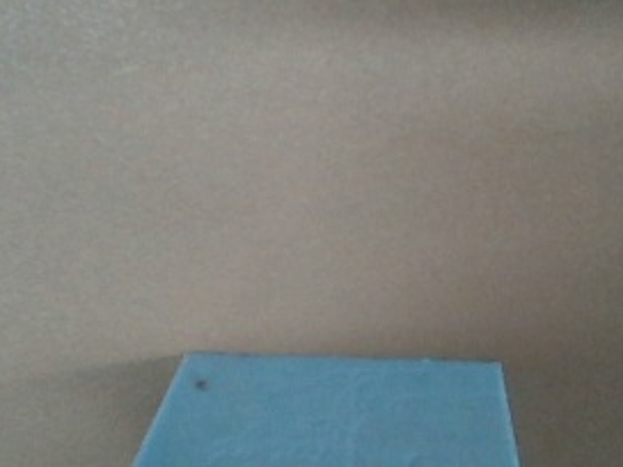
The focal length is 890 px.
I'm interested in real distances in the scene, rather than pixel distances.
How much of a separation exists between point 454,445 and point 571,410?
0.105 feet

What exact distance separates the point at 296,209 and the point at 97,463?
6.6 cm

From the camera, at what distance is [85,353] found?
16.4 cm

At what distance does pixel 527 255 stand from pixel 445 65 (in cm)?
3.5

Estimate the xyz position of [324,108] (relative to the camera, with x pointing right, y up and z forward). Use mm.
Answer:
(2, 20, 143)

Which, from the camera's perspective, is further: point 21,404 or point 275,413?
point 21,404

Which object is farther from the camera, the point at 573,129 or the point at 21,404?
the point at 21,404

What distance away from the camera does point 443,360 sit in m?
0.157

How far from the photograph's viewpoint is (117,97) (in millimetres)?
147

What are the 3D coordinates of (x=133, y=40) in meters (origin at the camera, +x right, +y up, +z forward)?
(-0.027, 0.030, 0.143)

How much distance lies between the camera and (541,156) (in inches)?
5.59

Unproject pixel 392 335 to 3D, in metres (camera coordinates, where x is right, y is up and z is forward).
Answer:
(0.014, -0.018, 0.156)

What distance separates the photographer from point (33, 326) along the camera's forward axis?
163 mm

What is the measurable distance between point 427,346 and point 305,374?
2.2 cm

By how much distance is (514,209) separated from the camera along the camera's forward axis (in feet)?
0.478

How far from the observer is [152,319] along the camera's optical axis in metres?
0.160

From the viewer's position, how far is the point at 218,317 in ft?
0.519

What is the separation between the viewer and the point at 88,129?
0.489 ft
